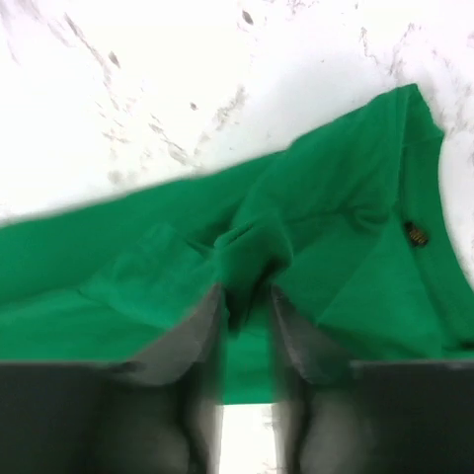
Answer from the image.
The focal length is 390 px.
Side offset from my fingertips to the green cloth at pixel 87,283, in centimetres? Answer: 14.7 cm left
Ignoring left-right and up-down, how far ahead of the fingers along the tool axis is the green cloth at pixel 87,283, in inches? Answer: 4.6 in
